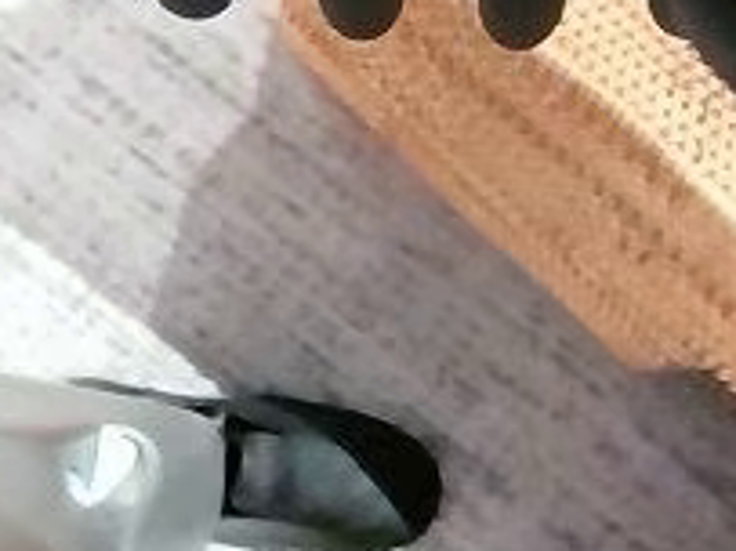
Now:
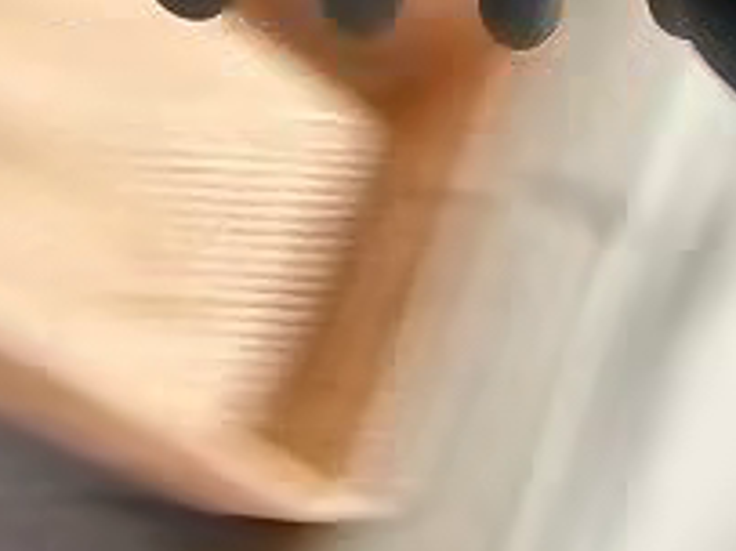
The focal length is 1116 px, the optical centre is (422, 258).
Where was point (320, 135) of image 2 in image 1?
out of view
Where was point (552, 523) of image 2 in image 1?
out of view
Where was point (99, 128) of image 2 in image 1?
out of view
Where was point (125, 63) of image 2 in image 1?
out of view
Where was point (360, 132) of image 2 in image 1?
out of view
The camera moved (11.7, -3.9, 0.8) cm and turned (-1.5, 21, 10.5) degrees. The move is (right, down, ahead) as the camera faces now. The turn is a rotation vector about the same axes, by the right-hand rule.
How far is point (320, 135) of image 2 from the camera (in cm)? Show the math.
Same point in image 1: out of view, so can't triangulate
Depth by eye ≈ 55.0 cm
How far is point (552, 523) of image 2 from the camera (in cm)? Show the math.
Same point in image 1: out of view, so can't triangulate
Depth by eye ≈ 42.8 cm
